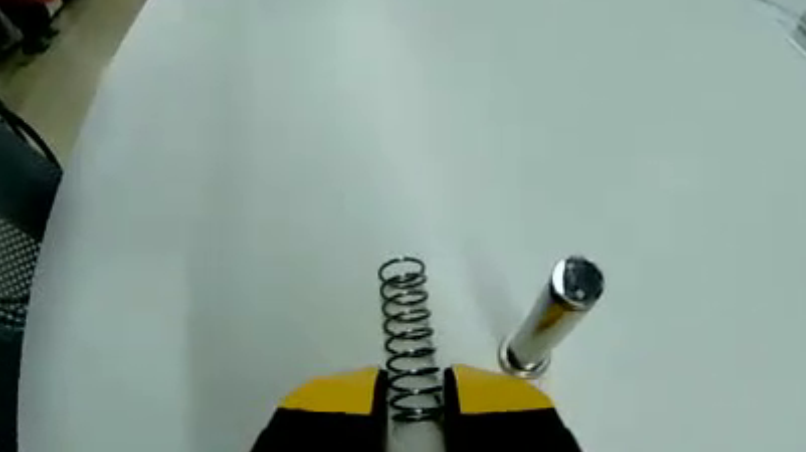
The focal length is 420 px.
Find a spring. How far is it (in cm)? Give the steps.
Location: (403, 276)
Endpoints: (383, 341), (434, 337)
Size in the image = sqrt((434 - 383)^2 + (341 - 337)^2) = 51 px
Physical size: about 1.6 cm
Depth = focal length * physical size / size in the image = 420 * 1.6 / 51 = 13.2 cm
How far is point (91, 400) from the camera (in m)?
0.105
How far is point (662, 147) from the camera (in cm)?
18.0
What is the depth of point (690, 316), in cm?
12.6
